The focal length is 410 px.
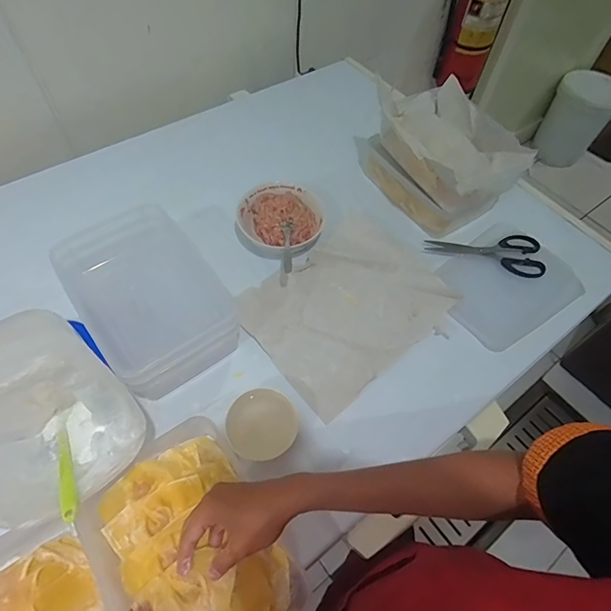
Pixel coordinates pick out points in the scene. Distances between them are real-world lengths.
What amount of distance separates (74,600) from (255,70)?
1037mm

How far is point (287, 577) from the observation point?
46.0cm

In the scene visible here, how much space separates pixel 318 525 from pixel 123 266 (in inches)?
17.25

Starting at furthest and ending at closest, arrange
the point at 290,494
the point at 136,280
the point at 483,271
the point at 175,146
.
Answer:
the point at 175,146, the point at 483,271, the point at 136,280, the point at 290,494

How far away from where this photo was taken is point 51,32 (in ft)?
2.581

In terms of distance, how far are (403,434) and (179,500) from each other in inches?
11.96

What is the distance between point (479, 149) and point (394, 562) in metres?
0.667

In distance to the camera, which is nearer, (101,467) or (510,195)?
(101,467)

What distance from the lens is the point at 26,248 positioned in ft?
2.388

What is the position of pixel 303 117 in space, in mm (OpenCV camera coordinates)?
(-4, -426, 932)

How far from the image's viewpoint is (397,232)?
2.286ft

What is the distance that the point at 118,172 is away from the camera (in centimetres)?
88.7

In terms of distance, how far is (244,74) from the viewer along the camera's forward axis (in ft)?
3.153

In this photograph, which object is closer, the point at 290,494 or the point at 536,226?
the point at 290,494

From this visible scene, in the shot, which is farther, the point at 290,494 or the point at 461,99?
the point at 461,99

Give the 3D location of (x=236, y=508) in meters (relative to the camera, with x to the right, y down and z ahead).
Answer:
(-0.066, 0.192, 0.388)

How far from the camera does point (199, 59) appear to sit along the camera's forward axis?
875 millimetres

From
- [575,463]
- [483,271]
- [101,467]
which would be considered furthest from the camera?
[483,271]

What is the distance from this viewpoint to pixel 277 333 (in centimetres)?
62.6

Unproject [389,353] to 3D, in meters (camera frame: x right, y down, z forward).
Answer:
(0.124, 0.072, 0.607)

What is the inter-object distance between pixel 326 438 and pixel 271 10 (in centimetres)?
93.7

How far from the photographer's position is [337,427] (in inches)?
22.07

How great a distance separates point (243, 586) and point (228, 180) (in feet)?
2.666
